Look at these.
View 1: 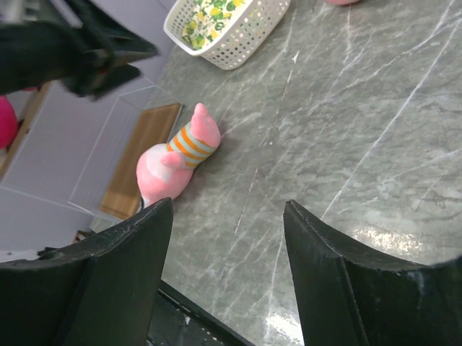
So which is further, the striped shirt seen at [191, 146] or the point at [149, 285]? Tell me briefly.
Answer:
The striped shirt seen at [191, 146], I'd say.
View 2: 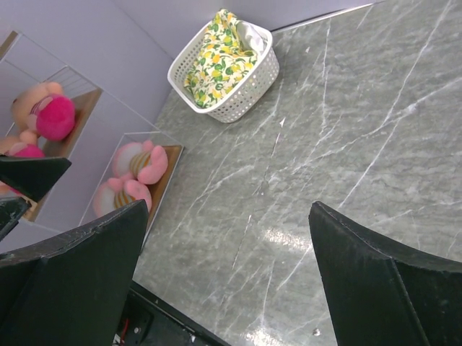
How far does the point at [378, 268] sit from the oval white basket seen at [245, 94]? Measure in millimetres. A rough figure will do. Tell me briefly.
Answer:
Approximately 578 mm.
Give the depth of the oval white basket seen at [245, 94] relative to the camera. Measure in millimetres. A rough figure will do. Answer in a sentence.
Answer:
It's about 620 mm away.
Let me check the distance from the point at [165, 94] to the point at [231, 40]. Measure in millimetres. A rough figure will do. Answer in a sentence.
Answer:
My estimate is 360 mm.
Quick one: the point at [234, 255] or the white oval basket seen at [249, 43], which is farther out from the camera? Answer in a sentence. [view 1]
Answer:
The white oval basket seen at [249, 43] is the farther one.
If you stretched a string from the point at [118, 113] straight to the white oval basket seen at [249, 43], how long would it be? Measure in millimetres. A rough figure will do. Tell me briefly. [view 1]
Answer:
Looks like 418 mm.
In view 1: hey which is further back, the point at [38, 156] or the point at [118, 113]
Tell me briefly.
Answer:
The point at [118, 113], I'd say.
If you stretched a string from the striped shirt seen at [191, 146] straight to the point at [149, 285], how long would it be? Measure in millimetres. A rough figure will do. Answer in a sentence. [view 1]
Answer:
My estimate is 355 mm.
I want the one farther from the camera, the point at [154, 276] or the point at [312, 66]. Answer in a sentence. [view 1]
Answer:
The point at [312, 66] is further away.
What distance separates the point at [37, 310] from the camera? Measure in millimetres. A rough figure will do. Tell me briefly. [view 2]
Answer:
70 mm, roughly.
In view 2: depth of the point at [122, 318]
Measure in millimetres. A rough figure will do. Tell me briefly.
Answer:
Depth: 601 mm.
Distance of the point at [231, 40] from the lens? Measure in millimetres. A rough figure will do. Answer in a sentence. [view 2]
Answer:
I'd say 726 mm.
